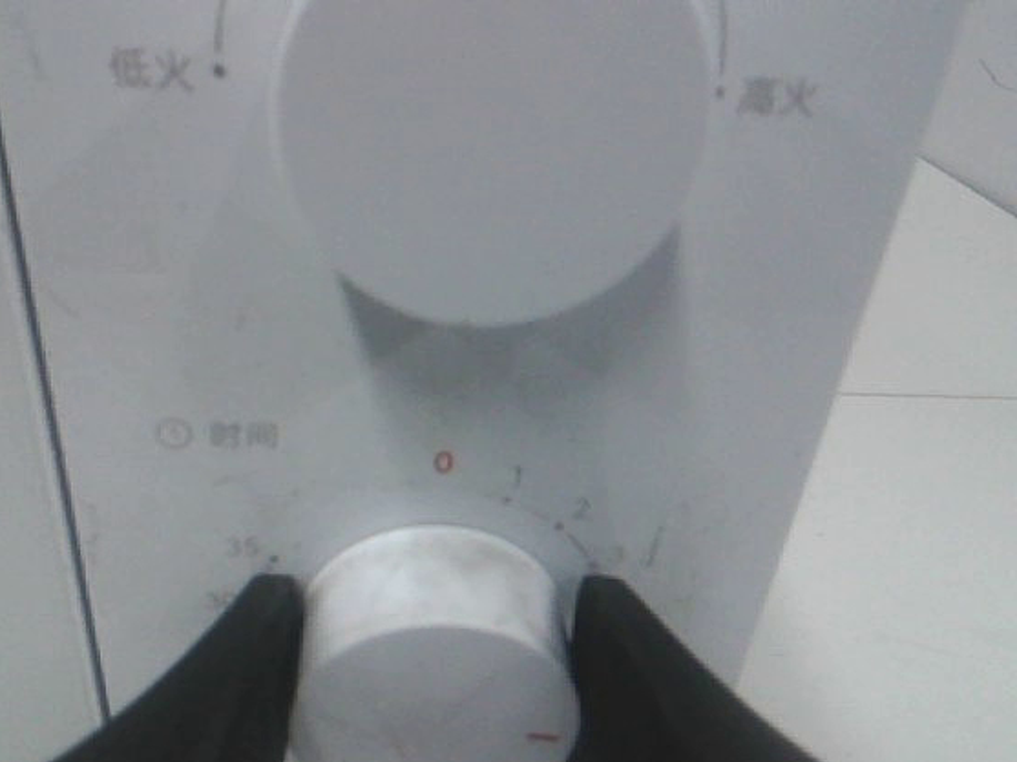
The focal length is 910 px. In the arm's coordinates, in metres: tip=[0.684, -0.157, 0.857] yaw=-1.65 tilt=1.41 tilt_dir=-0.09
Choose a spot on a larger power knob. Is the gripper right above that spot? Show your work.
Larger power knob: at (488, 139)
Where the gripper would land: (435, 641)
Gap right in the image ≈ -0.001 m
Gap up in the image ≈ -0.015 m (as if seen from straight overhead; perspective puts the point's pixel above the landing spot)
Image right, in the arm's axes = (cos(yaw), sin(yaw)) = (cos(-1.65), sin(-1.65)) = (-0.079, -0.997)
Image up, in the arm's axes = (-sin(yaw), cos(yaw)) = (0.997, -0.079)
Move = gap right * image right + gap up * image up = -0.001 * (-0.079, -0.997) + (-0.015) * (0.997, -0.079) = (-0.015, 0.002) m
New position = tip + move = (0.684, -0.157) + (-0.015, 0.002) = (0.669, -0.155) m
Distance to move = sqrt((-0.015)^2 + 0.002^2) = 0.015 m
Lined up (within 0.02 m)? 0.015 < 0.02, so yes
